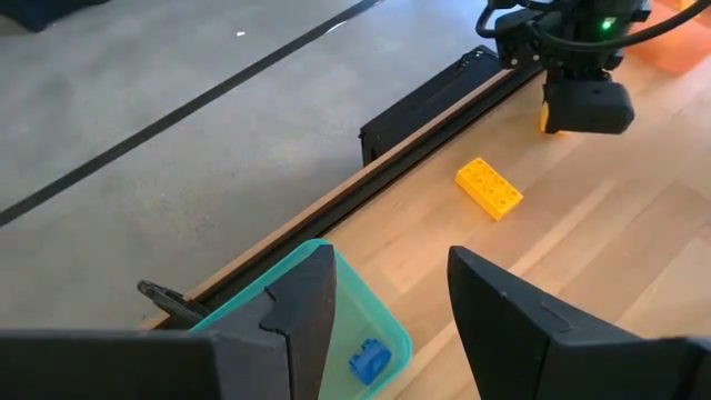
Prompt: Is it accurate to tell a viewer of this photo that the small yellow block at (497, 196) sits on the left side of the blue block at (369, 362)?
A. no B. yes
Response: A

Prompt: Would you be wrong to say the small yellow block at (497, 196) is in neither the centre nor the right of the picture?
A. no B. yes
Response: B

